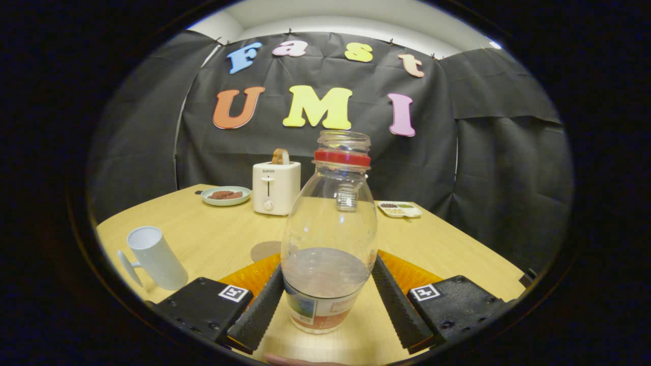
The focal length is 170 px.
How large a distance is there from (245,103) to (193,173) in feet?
1.933

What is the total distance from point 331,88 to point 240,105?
524mm

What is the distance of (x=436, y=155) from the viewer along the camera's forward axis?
32.03 inches

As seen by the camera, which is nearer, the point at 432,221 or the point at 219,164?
the point at 432,221

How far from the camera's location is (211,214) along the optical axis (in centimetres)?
41.3

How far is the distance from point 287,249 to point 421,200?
3.090ft

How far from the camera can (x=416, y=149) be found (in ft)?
2.639

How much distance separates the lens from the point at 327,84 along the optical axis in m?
0.741

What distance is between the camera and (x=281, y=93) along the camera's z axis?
29.02 inches

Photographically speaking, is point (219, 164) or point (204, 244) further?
point (219, 164)

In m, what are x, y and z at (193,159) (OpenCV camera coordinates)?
(-0.861, -0.211, 0.768)

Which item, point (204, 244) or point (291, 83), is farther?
point (291, 83)

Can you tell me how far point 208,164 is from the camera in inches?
30.52

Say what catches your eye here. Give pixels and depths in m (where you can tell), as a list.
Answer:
- red neck ring [342, 159]
- pale wooden table [213, 238]: 0.303 m
- round tan coaster [266, 251]: 0.298 m
- white handled cup [155, 257]
- white toaster [275, 187]: 0.459 m

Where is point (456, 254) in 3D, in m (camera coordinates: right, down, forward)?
(0.301, 0.179, 0.282)

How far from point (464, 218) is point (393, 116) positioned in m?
0.813

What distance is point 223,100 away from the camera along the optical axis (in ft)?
2.367

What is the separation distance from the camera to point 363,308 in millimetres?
175
